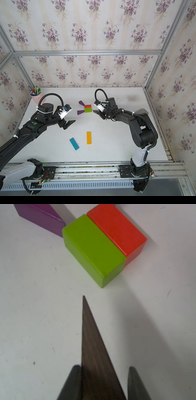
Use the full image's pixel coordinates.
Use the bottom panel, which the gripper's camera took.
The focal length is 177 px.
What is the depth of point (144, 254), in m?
0.198
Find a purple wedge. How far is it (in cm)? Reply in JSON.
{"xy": [37, 206], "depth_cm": 17.4}
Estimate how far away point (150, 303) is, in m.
0.178
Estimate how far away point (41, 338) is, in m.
0.159
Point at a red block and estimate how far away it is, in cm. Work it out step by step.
Pixel: (115, 226)
Opposite edges: (99, 204), (137, 253)
Size in the image = sqrt((137 - 99)^2 + (253 - 204)^2) = 62 px
True size ≈ 6.0 cm
Distance from the camera = focal length * true size / size in the image = 177 * 6.0 / 62 = 17.1 cm
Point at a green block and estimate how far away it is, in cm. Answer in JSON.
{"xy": [92, 247], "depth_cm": 16.2}
